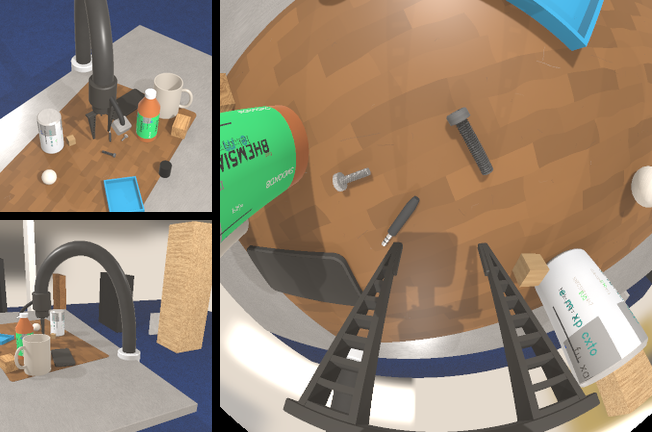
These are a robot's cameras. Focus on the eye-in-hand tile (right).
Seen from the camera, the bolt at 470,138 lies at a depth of 10.1 cm.
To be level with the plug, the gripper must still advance 1.3 cm.
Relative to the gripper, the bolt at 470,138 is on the right.
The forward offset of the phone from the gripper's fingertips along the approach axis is 1.0 cm.
